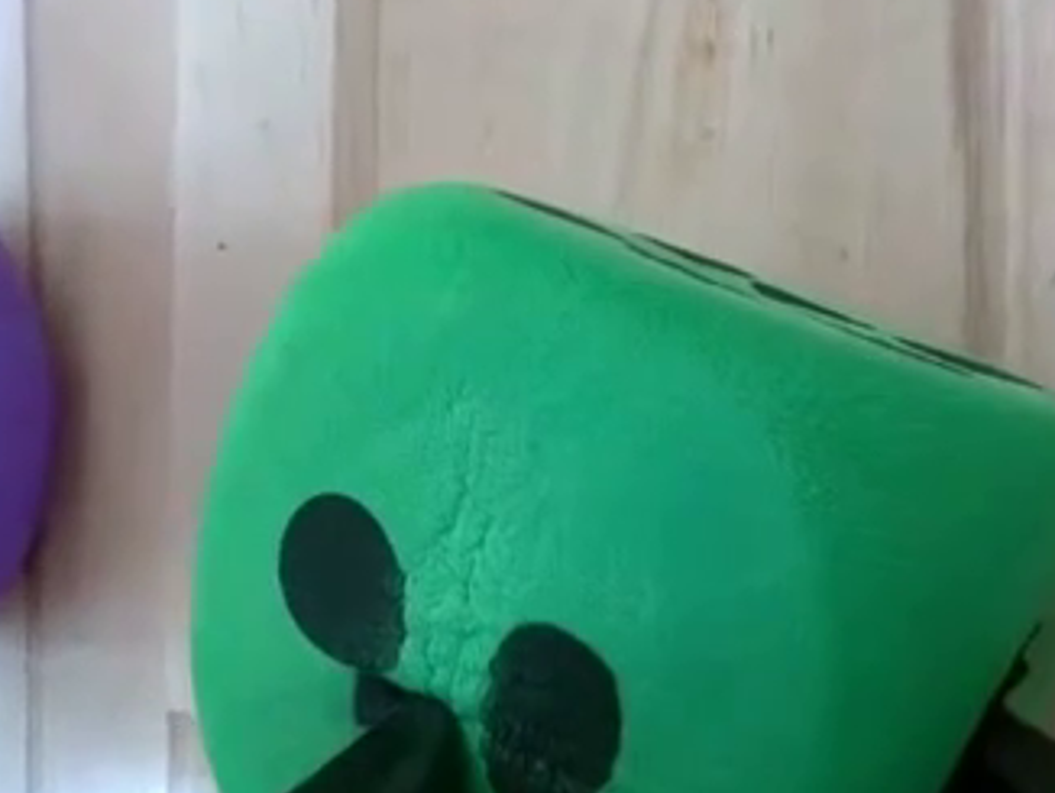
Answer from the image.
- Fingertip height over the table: 4 cm
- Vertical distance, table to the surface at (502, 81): 0 cm
